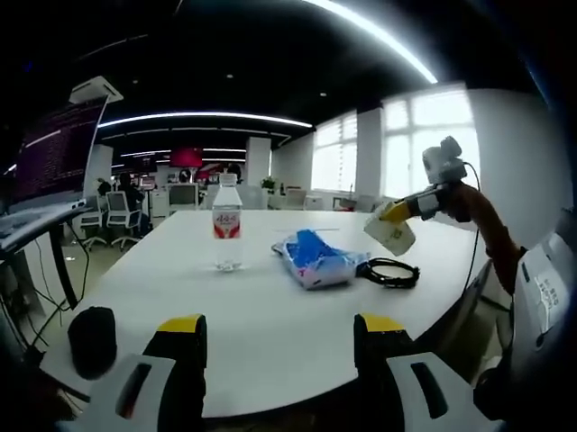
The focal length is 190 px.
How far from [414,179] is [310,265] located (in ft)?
9.21

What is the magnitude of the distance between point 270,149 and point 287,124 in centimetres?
161.7

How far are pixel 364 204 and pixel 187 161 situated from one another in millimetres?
3081

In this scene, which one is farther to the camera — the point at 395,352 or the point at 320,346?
the point at 320,346

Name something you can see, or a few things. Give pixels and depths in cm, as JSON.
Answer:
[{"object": "desk", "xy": [261, 315], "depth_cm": 22.6}]

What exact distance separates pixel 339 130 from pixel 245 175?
337.6 cm

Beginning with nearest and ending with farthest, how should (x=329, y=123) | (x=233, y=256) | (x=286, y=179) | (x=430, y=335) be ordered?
(x=430, y=335) < (x=233, y=256) < (x=329, y=123) < (x=286, y=179)

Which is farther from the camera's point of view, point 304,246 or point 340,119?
point 340,119

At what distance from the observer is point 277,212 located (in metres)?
1.16

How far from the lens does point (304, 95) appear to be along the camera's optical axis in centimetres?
311.6

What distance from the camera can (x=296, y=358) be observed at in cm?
15.7

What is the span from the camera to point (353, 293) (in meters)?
0.28

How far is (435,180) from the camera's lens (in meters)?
0.24

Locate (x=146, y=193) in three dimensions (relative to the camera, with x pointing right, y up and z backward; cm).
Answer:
(-274.8, 67.3, -302.7)

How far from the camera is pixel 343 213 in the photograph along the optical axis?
1.29 m

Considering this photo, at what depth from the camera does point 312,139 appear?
4.91 metres

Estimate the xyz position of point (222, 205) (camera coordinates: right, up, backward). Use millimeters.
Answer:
(-107, 38, -313)

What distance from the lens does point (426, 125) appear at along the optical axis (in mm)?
1882
